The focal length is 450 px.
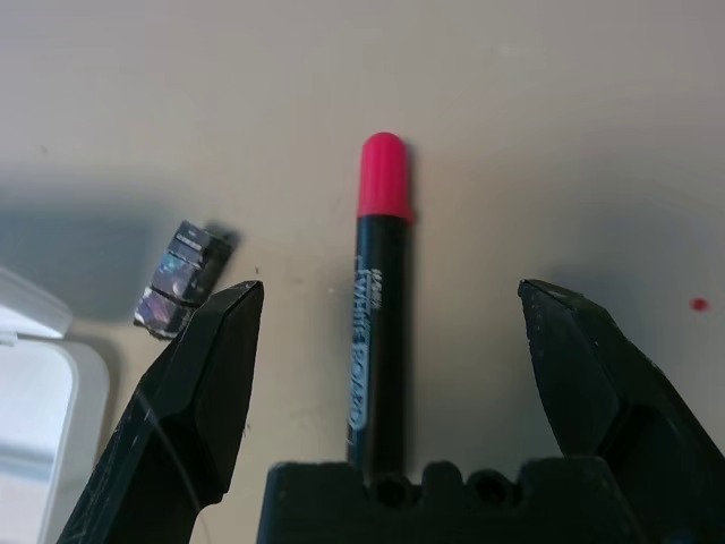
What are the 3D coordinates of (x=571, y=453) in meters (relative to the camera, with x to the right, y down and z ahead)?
(0.044, 0.038, 0.091)

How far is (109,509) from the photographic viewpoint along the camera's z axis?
6.1 cm

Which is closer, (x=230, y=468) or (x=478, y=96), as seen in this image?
(x=230, y=468)

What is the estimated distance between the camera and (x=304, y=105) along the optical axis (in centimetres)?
17.8

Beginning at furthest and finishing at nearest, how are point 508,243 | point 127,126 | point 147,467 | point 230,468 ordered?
point 127,126 > point 508,243 > point 230,468 > point 147,467

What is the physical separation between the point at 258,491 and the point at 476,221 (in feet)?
0.395

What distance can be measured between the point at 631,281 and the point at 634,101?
0.062m

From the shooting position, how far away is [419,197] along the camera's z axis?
16.2 centimetres

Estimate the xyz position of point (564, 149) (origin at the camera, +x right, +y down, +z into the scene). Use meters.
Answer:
(0.072, -0.042, 0.152)

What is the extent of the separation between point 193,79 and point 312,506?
189 mm

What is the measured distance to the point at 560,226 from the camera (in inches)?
5.83

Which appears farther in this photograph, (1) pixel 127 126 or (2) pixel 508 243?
(1) pixel 127 126

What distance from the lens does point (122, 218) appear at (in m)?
0.192

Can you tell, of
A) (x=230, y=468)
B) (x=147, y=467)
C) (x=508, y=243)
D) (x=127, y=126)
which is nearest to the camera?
(x=147, y=467)

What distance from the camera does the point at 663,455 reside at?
0.072 meters

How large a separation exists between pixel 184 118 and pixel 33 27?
101 millimetres

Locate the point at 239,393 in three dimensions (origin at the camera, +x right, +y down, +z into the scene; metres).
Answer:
(-0.027, 0.028, 0.102)

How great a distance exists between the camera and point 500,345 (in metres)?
0.146

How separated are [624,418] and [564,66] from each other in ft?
0.432

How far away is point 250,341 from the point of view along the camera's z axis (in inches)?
4.36

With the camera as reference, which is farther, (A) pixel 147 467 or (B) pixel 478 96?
(B) pixel 478 96

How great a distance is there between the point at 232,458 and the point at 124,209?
14.0 cm

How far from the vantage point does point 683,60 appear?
14.9 centimetres
